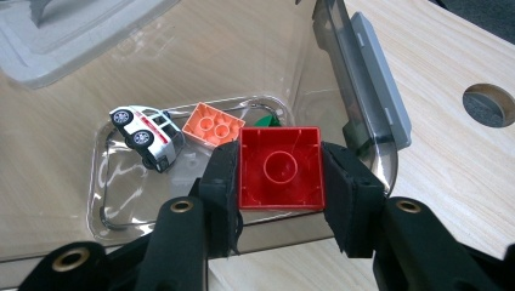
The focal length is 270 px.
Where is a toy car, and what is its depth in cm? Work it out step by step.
Location: (152, 135)
Edges: (131, 106), (172, 163)
Apparent size = √((172 - 131)² + (163 - 106)²) = 70 px
Real size ≈ 5.9 cm
Distance = focal length × real size / apparent size = 270 × 5.9 / 70 = 22.8 cm
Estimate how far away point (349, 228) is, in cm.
7.7
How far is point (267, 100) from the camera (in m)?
0.27
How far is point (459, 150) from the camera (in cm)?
24.0
